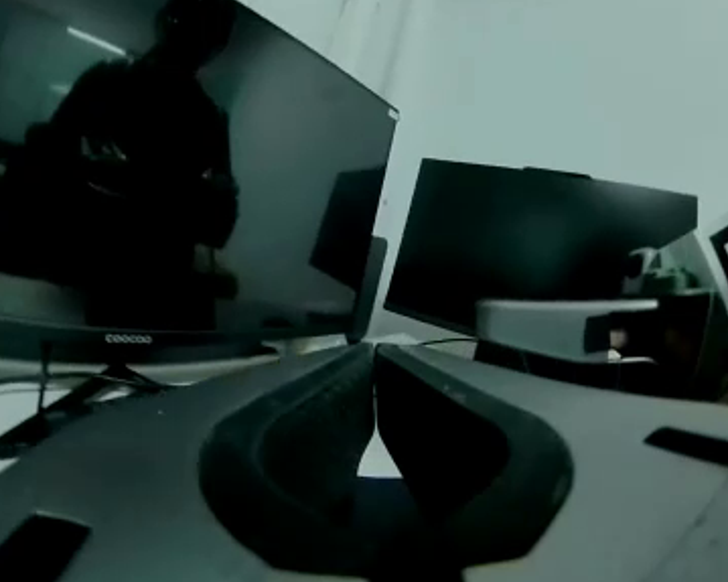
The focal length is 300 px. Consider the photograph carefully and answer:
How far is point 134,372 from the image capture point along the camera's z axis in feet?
1.116

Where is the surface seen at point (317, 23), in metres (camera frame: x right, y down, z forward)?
(-0.109, -0.581, 0.499)

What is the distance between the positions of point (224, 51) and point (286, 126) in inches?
4.22

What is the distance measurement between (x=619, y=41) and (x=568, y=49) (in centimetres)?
14.9

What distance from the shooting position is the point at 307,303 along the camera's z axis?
1.348 ft

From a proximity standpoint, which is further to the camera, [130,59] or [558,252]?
[558,252]

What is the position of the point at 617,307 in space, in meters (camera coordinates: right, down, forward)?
(0.122, 0.015, 0.128)

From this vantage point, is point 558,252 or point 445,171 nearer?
point 558,252

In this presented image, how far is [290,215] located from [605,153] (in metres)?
0.743

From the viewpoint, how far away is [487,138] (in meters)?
0.727

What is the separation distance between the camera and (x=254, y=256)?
1.093 ft

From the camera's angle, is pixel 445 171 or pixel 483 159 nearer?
pixel 445 171

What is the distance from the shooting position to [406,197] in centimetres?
75.9

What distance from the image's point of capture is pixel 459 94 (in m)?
0.759

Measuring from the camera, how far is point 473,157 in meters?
0.755

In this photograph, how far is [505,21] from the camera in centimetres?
65.0

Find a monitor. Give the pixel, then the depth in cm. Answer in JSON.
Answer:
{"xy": [100, 193], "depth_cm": 20.4}

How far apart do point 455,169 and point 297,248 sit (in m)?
0.370
